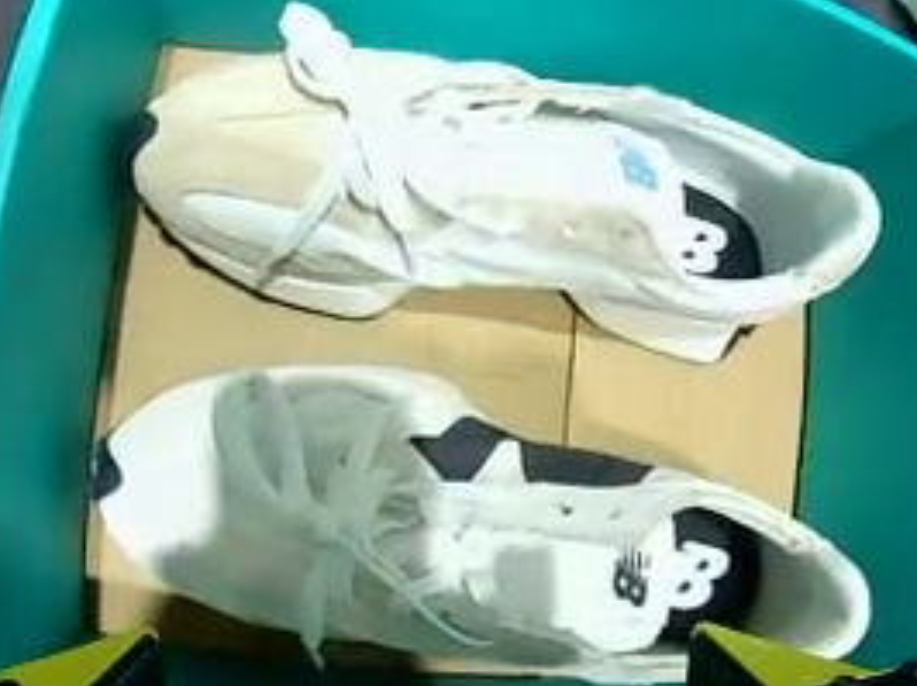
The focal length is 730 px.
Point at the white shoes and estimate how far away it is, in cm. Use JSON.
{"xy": [480, 522], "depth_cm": 22.6}
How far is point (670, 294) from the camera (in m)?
0.252
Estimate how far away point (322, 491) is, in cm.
22.0
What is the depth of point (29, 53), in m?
0.167
